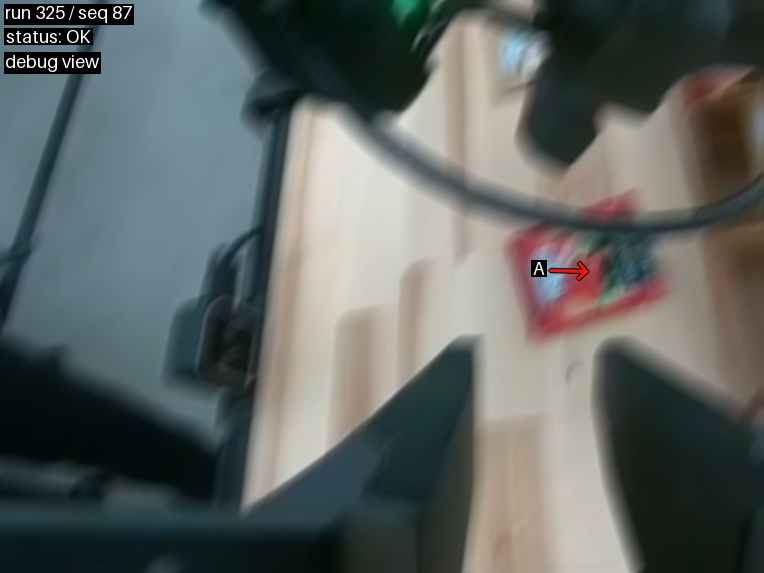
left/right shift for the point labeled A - 0.051 metres to the right
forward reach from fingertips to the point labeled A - 0.249 metres
